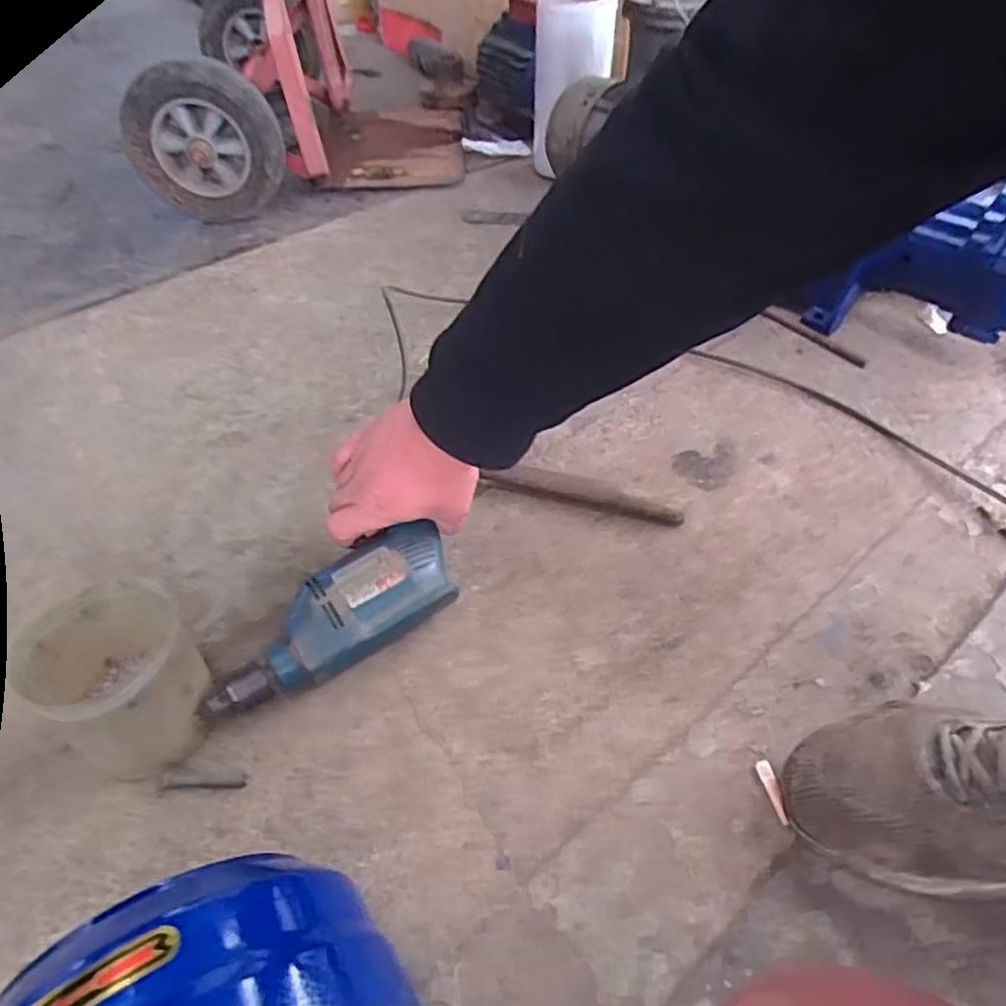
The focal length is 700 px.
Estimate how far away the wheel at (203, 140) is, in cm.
106.1
